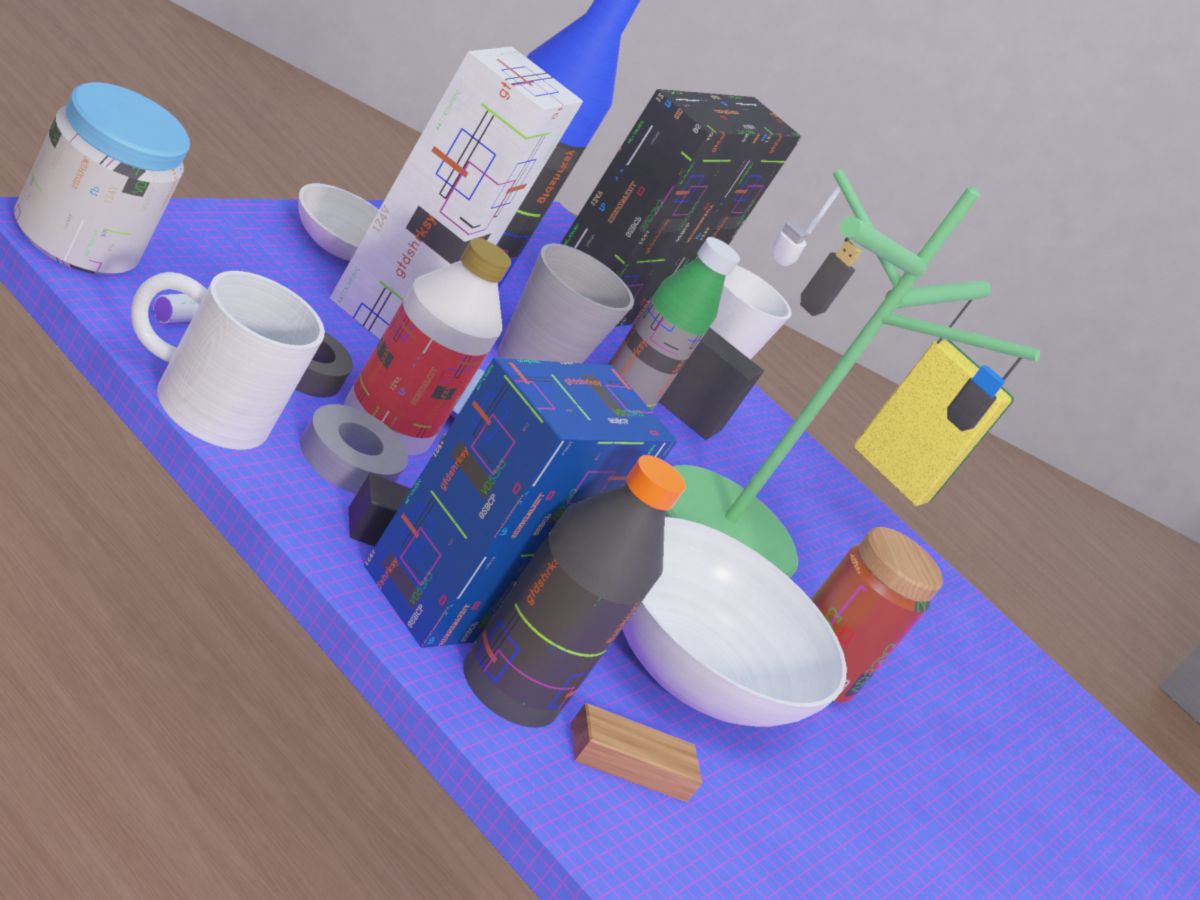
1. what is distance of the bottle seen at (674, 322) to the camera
Roughly 1331 mm
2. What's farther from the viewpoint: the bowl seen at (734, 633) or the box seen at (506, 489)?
The bowl
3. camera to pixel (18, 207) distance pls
Roughly 1122 mm
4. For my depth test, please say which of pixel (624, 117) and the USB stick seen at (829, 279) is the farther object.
Pixel (624, 117)
